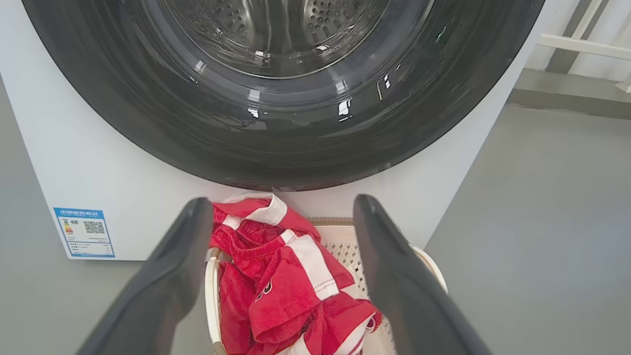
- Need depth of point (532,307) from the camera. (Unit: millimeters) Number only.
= 662
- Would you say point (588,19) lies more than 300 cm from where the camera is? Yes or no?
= no
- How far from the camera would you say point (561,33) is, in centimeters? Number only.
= 139.9
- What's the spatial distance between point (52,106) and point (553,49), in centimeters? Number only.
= 167.0
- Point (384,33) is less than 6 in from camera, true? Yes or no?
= no
